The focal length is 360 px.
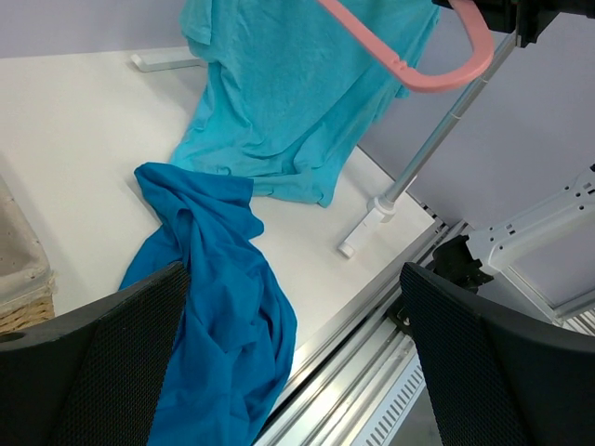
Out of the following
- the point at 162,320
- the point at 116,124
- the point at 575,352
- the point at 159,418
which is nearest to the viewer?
the point at 575,352

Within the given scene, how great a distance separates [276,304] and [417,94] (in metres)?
0.63

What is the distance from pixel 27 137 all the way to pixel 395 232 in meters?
0.68

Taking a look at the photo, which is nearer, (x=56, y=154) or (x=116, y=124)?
(x=56, y=154)

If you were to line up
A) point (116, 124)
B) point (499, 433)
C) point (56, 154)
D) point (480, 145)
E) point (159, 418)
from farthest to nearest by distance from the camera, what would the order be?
point (480, 145), point (116, 124), point (56, 154), point (159, 418), point (499, 433)

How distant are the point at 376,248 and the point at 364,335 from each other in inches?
7.66

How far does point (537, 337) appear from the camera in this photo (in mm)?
73

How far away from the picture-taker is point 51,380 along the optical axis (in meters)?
0.07

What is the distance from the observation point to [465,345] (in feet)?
0.32

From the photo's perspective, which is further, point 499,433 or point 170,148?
point 170,148

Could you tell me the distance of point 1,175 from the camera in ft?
1.66

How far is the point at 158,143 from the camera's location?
65.3 cm

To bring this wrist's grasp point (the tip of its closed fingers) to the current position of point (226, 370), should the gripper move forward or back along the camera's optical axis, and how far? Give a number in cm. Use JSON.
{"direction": "forward", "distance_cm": 22.7}

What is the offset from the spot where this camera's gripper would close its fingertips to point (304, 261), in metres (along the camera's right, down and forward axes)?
(0.011, 0.041, 0.472)

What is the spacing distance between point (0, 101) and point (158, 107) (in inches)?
9.65

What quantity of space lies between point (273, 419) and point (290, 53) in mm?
591

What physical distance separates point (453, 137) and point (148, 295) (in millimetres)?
845

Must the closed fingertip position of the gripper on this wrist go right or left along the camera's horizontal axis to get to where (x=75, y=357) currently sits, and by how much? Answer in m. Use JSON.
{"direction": "left", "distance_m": 0.046}

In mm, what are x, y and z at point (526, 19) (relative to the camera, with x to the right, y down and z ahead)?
(201, -183, 317)

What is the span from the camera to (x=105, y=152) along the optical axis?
596mm

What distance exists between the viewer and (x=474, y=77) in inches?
11.37

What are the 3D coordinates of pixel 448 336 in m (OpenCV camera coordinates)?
(0.044, 0.033, 0.107)

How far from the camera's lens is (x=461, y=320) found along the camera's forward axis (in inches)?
3.86

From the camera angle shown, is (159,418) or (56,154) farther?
(56,154)

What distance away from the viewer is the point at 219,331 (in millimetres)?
413

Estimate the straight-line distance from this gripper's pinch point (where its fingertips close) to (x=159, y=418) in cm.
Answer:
30.3

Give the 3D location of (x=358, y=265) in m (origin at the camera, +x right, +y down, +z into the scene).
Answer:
(0.109, 0.071, 0.667)
